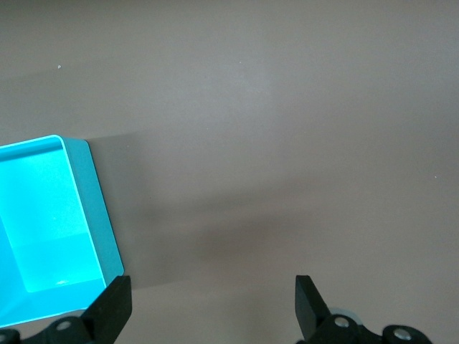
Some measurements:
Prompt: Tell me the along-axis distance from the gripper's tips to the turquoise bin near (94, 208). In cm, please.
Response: 36.3

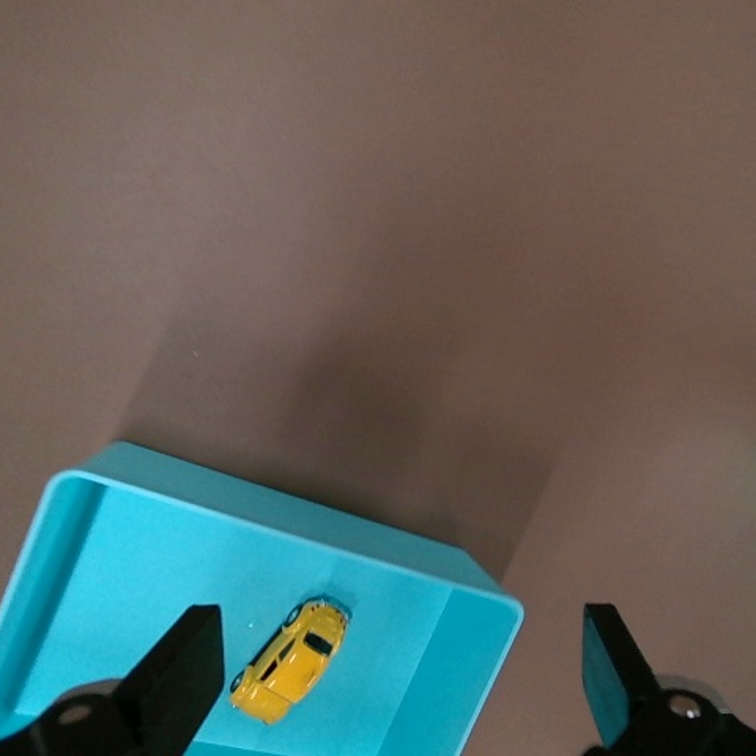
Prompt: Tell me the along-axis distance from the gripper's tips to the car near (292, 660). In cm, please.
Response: 28.3

